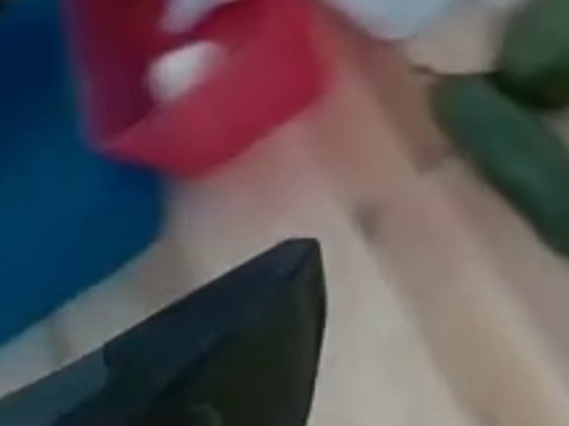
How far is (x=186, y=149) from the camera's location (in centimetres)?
50.8

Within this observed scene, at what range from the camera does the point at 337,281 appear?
1.474 feet

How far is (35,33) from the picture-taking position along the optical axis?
0.62 metres

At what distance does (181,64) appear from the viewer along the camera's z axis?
52.4cm

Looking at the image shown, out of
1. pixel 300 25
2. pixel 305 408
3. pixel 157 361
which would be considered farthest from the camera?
pixel 300 25

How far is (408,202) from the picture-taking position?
0.44 metres

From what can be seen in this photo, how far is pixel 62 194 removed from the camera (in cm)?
60.4

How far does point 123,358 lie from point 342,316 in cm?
36.5

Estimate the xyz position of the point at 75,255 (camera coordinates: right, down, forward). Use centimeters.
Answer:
(-11.1, 2.2, 52.5)

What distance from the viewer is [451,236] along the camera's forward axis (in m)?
0.42

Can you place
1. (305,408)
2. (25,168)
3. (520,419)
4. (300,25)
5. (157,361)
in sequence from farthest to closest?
1. (25,168)
2. (300,25)
3. (520,419)
4. (305,408)
5. (157,361)

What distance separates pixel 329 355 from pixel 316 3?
22.6 cm

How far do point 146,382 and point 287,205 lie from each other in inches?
16.39

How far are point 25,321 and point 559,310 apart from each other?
328mm

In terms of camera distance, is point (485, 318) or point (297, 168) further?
point (297, 168)

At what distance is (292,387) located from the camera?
0.10m

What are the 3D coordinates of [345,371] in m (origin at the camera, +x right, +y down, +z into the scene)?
(0.031, 0.076, 0.427)

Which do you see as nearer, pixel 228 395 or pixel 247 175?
pixel 228 395

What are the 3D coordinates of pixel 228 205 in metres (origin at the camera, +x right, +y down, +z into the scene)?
(-0.029, -0.005, 0.516)

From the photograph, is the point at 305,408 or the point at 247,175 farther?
the point at 247,175

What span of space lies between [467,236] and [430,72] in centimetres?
10.4

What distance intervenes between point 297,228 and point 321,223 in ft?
0.05

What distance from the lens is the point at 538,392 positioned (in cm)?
36.3
